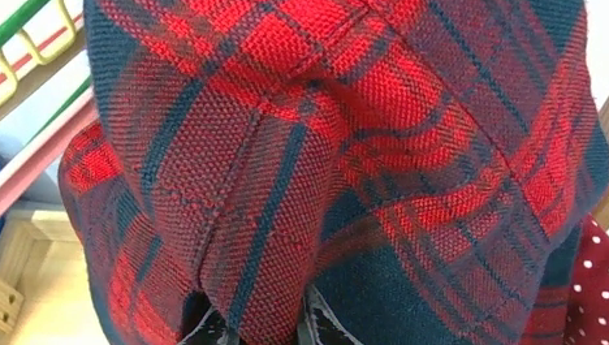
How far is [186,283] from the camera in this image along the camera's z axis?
0.387 feet

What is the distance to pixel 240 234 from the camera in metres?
0.103

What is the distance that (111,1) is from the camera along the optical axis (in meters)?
0.096

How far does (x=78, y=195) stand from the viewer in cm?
15.2

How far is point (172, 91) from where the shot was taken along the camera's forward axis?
0.322ft

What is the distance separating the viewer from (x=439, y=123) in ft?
0.381

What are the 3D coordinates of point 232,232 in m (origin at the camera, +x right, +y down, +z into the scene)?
(-0.013, 0.011, 0.102)

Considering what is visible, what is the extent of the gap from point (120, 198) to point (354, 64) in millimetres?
69

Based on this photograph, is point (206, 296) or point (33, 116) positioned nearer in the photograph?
point (206, 296)

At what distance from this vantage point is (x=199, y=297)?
0.378 feet

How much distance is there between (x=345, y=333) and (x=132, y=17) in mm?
67

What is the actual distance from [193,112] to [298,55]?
2.1cm

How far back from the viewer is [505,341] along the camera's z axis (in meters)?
0.155

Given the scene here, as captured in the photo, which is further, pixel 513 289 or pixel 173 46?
pixel 513 289

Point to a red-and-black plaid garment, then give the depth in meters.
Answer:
(327, 112), 0.104 meters

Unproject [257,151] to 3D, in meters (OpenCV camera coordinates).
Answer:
(-0.009, -0.004, 0.101)

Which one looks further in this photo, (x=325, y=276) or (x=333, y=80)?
(x=325, y=276)

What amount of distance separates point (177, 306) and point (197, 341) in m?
0.027
